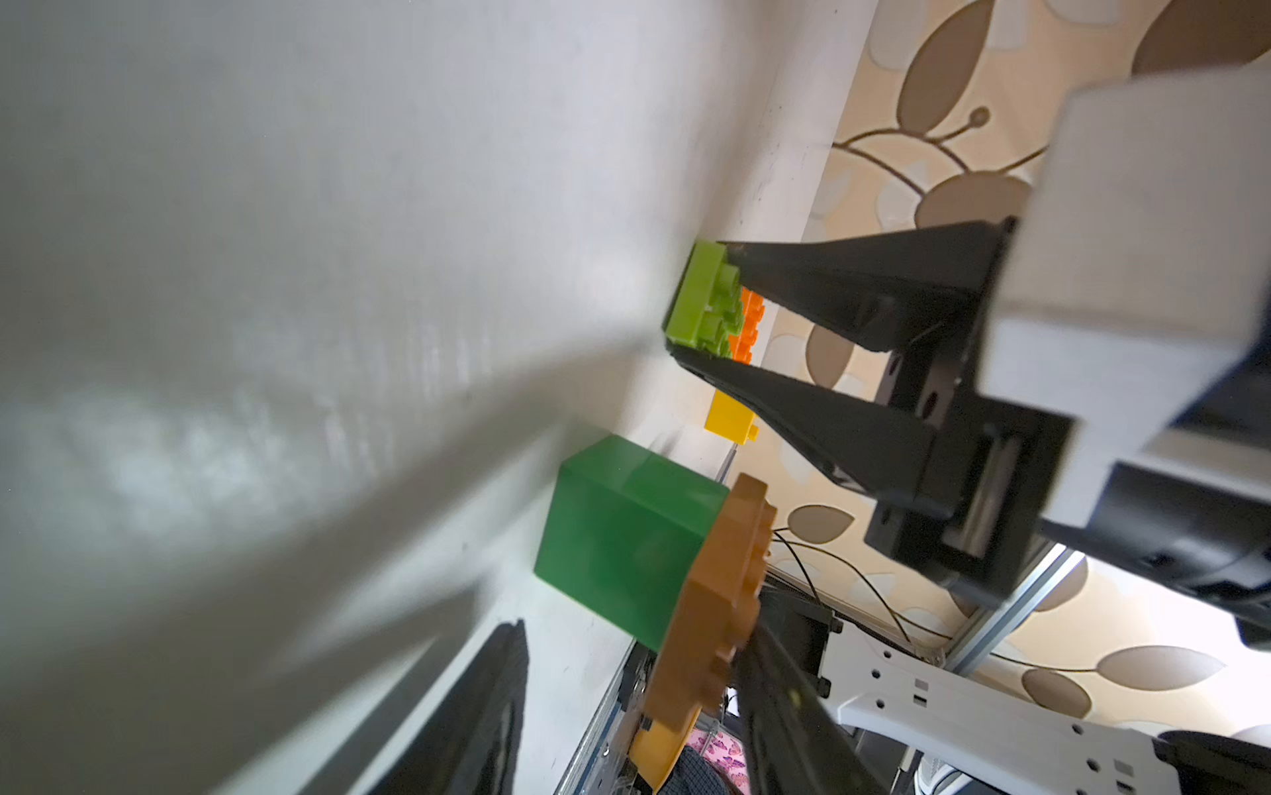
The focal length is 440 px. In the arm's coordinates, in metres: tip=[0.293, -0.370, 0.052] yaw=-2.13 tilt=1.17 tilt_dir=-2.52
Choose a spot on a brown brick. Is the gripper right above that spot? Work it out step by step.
Brown brick: at (715, 591)
Spot straight below the gripper: (509, 580)
Offset right in the image ≈ 0.007 m
Offset up in the image ≈ 0.027 m (measured parallel to the ground, though from here the point appears below the landing spot)
Image right, in the arm's axes = (cos(yaw), sin(yaw)) = (cos(-2.13), sin(-2.13)) = (-0.531, -0.848)
Image up, in the arm's axes = (-sin(yaw), cos(yaw)) = (0.848, -0.531)
Move = offset right * image right + offset up * image up = 0.007 * (-0.531, -0.848) + 0.027 * (0.848, -0.531) = (0.019, -0.020) m
Goal = tip + move = (0.293, -0.370) + (0.019, -0.020) = (0.312, -0.390) m
Distance to move = sqrt(0.019^2 + (-0.020)^2) = 0.028 m
Lined up (within 0.02 m)? 0.028 >= 0.02, so no
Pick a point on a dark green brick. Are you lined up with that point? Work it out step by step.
Dark green brick: at (619, 537)
Spot straight below the gripper: (509, 580)
Offset right in the image ≈ 0.017 m
Offset up in the image ≈ 0.006 m
Image right, in the arm's axes = (cos(yaw), sin(yaw)) = (cos(-2.13), sin(-2.13)) = (-0.531, -0.848)
Image up, in the arm's axes = (-sin(yaw), cos(yaw)) = (0.848, -0.531)
Move = offset right * image right + offset up * image up = 0.017 * (-0.531, -0.848) + 0.006 * (0.848, -0.531) = (-0.004, -0.018) m
Goal = tip + move = (0.293, -0.370) + (-0.004, -0.018) = (0.289, -0.388) m
Distance to move = sqrt((-0.004)^2 + (-0.018)^2) = 0.018 m
Lined up (within 0.02 m)? 0.018 < 0.02, so yes
